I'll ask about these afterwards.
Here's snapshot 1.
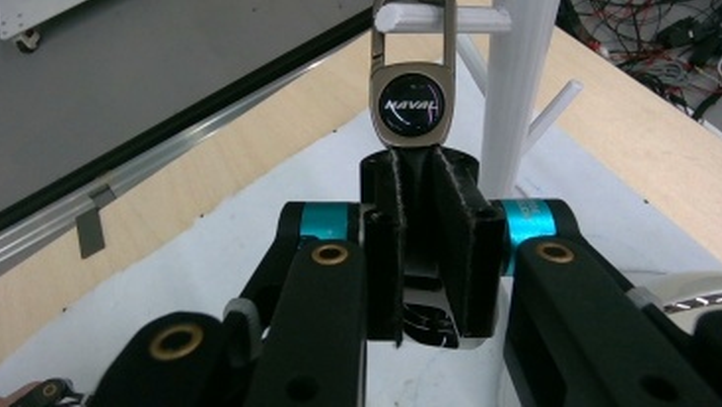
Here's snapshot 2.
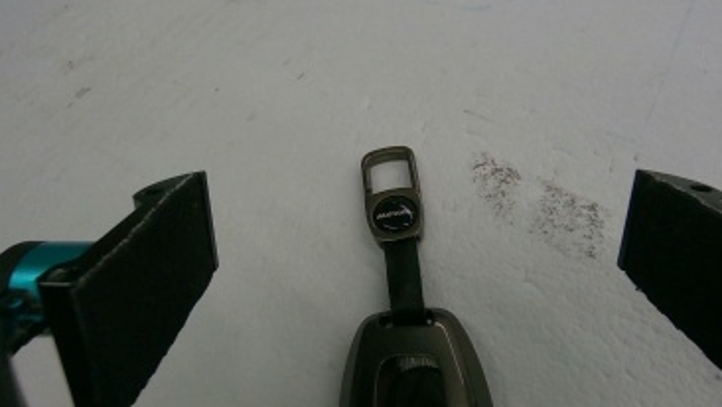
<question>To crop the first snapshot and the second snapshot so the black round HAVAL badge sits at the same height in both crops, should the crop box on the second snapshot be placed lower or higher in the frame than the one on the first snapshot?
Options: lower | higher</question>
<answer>lower</answer>
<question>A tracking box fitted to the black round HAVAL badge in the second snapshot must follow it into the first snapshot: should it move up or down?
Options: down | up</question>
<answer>up</answer>
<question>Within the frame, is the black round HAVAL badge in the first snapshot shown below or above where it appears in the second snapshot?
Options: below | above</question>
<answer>above</answer>
